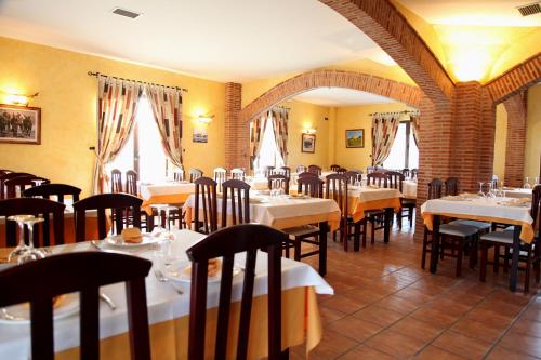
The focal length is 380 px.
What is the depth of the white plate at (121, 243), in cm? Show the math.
Opposite edges: (104, 242), (157, 240)
Real size ≈ 28.2 cm
Size in the image = sqrt((157 - 104)^2 + (242 - 240)^2) = 53 px
Depth = focal length * real size / size in the image = 380 * 28.2 / 53 = 202.2 cm
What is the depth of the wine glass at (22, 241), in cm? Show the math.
Opposite edges: (16, 215), (17, 258)
Real size ≈ 17.5 cm
Size in the image = sqrt((17 - 16)^2 + (258 - 215)^2) = 43 px
Depth = focal length * real size / size in the image = 380 * 17.5 / 43 = 154.7 cm
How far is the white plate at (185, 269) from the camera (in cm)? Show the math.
Opposite edges: (168, 277), (243, 266)
Real size ≈ 30.8 cm
Size in the image = sqrt((243 - 168)^2 + (277 - 266)^2) = 76 px
Depth = focal length * real size / size in the image = 380 * 30.8 / 76 = 154.0 cm
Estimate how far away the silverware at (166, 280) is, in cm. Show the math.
Opposite edges: (153, 270), (181, 294)
Real size ≈ 14.3 cm
Size in the image = sqrt((181 - 153)^2 + (294 - 270)^2) = 37 px
Depth = focal length * real size / size in the image = 380 * 14.3 / 37 = 146.9 cm
